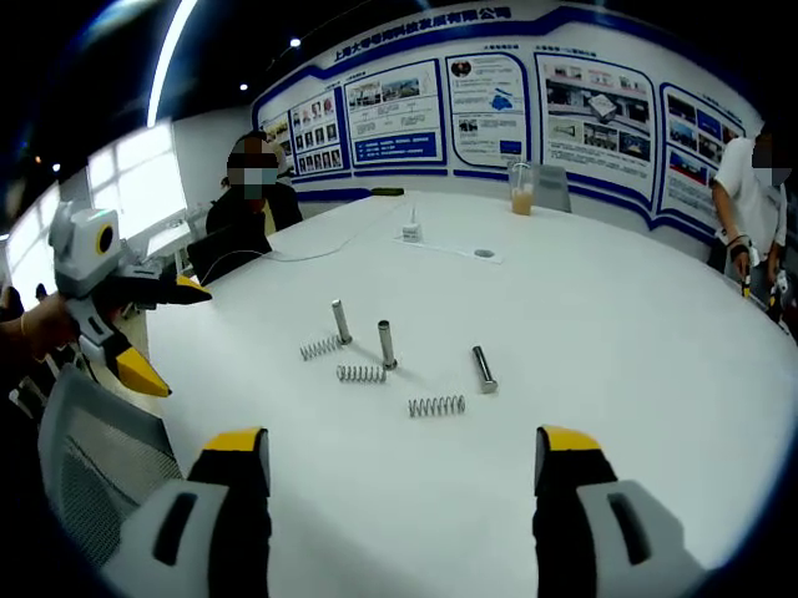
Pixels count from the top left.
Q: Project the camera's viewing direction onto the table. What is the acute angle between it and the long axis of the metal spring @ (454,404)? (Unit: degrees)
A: Approximately 90 deg.
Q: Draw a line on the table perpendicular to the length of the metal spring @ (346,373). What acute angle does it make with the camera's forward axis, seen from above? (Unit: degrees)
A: Approximately 4 deg.
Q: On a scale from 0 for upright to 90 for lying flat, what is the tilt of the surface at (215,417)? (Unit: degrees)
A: Approximately 90 deg.
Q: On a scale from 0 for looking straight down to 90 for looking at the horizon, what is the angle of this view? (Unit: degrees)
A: Approximately 58 deg.
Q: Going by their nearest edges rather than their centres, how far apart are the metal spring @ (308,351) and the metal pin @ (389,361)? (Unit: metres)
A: Approximately 0.068 m.
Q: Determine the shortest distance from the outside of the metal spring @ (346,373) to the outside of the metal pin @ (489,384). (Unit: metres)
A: Approximately 0.096 m.
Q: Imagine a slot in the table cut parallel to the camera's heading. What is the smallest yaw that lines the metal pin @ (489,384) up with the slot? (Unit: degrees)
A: Approximately 2 deg.
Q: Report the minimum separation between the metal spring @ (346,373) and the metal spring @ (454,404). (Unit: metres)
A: Approximately 0.042 m.
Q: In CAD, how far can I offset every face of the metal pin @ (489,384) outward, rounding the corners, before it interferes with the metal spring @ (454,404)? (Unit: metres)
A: Approximately 0.022 m.
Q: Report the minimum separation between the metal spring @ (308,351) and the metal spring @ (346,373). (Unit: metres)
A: Approximately 0.044 m.
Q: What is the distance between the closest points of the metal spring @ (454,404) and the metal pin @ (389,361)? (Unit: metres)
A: Approximately 0.052 m.
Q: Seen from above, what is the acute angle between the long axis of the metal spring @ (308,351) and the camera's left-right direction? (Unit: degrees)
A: Approximately 31 deg.
